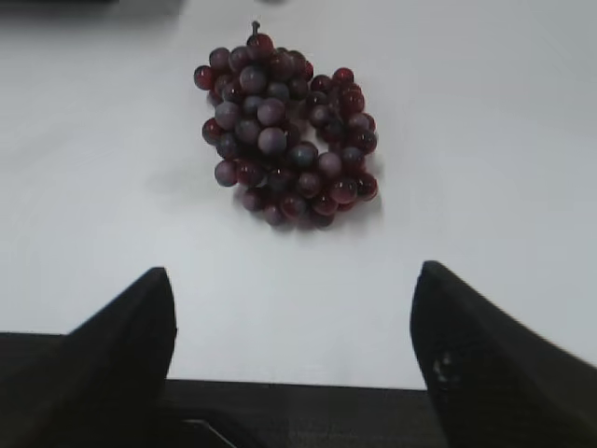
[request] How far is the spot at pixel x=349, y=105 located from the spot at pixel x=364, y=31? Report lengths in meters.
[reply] 0.095 m or so.
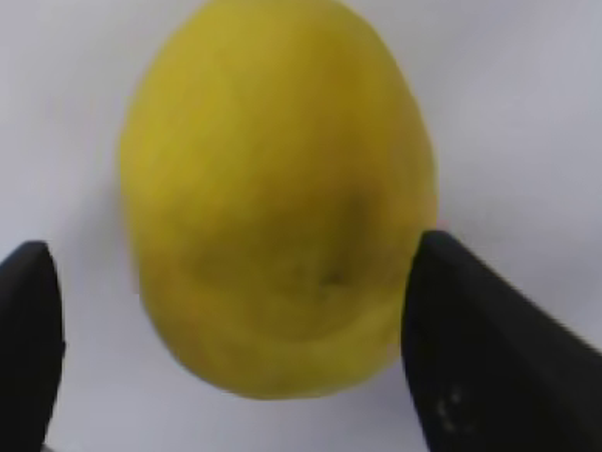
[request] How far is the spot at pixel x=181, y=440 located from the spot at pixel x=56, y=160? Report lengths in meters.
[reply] 0.085 m or so.
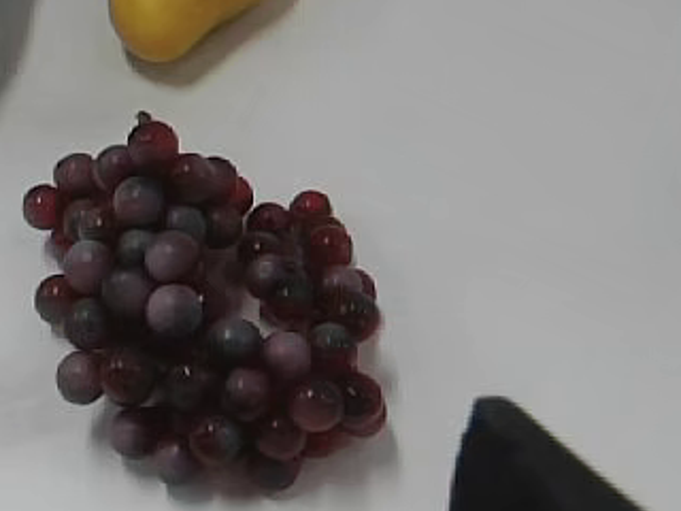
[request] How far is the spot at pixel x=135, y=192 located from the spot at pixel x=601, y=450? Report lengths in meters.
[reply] 0.185 m or so.
